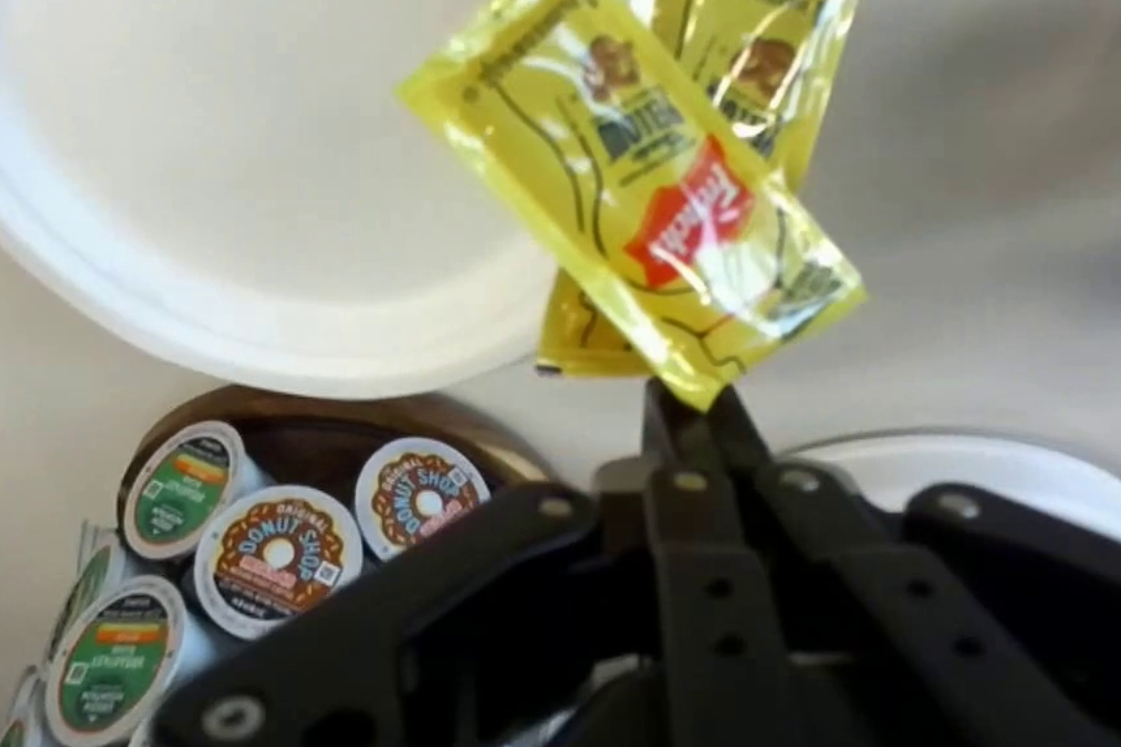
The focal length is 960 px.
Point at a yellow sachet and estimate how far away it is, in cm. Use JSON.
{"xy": [554, 95], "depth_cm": 12.8}
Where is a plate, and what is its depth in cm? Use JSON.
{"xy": [897, 463], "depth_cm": 34.7}
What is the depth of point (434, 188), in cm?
30.4
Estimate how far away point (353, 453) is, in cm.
33.4
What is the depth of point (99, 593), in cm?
30.6
